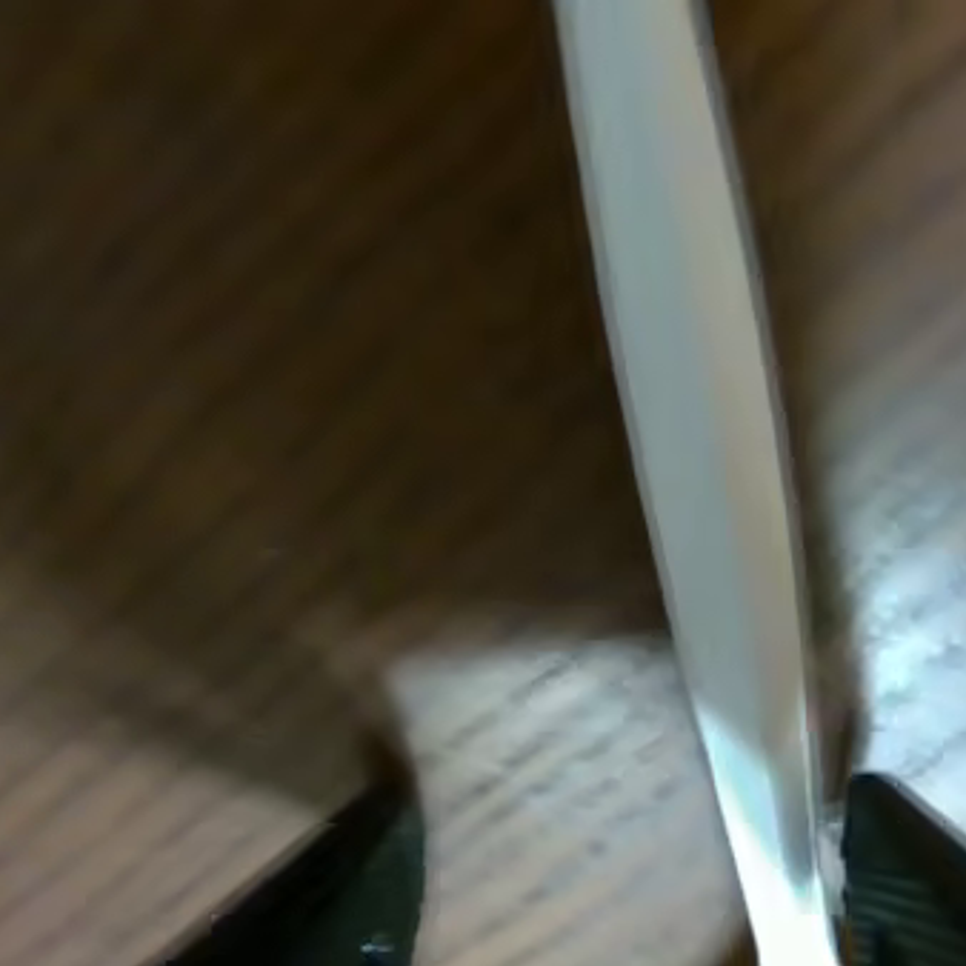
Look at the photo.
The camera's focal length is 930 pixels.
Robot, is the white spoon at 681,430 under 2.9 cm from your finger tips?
no
